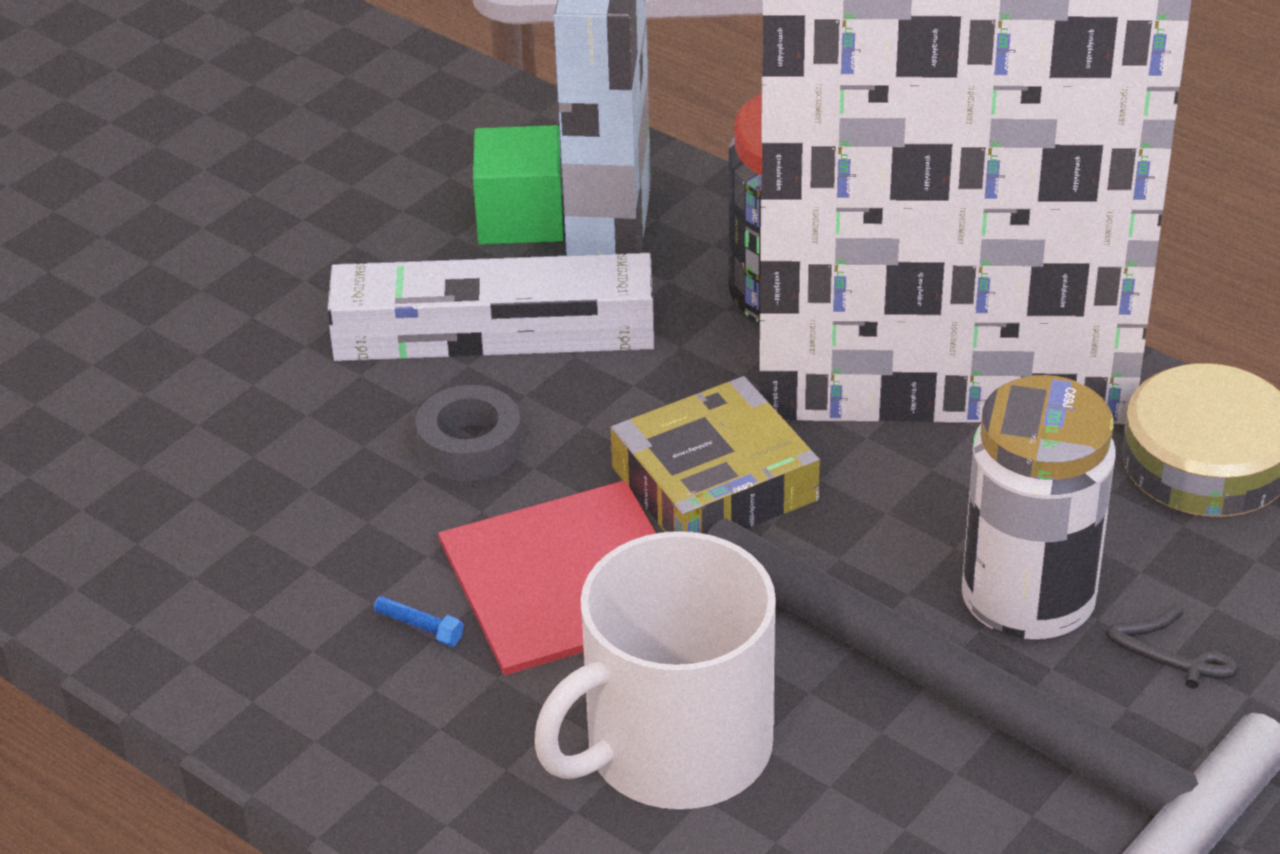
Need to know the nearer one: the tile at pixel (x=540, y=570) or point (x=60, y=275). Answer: the tile at pixel (x=540, y=570)
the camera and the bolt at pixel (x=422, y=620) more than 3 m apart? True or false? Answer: false
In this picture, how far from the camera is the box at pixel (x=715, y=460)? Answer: 1.30 m
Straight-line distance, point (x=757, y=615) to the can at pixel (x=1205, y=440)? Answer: 0.27 m
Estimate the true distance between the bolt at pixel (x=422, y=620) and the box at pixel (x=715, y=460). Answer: 0.17 m
